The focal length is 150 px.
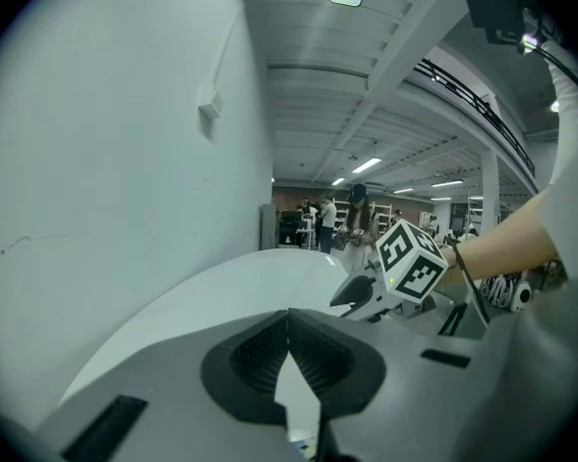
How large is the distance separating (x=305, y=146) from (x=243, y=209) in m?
3.00

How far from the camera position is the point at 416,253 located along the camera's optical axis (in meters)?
0.14

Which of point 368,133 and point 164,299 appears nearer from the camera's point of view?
point 164,299

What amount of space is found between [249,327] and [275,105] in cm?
266.5

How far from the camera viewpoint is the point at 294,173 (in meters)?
4.57

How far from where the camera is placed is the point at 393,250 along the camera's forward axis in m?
0.18

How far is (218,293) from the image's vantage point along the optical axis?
0.35 m

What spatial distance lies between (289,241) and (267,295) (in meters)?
3.46

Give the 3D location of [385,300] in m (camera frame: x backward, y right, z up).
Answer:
(-0.185, 0.141, -0.100)

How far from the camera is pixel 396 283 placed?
0.15 meters

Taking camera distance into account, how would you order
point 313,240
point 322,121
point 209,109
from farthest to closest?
point 313,240 → point 322,121 → point 209,109

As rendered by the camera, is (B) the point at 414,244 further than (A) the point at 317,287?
No

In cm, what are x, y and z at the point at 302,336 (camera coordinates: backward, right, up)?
(-8.2, 0.9, -6.6)

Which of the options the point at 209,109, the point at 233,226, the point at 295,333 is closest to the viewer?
the point at 295,333

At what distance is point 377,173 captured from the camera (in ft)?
12.86

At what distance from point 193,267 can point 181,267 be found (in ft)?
0.20

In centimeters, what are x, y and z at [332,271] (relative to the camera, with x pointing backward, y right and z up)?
(-55.8, 17.0, -15.8)

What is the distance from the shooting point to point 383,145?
2.75 meters

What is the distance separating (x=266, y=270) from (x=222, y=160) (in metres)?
0.50

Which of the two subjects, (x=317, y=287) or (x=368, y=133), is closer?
(x=317, y=287)

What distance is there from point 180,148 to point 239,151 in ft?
1.66

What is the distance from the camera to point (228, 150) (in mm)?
632

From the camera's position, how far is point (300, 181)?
15.433 ft
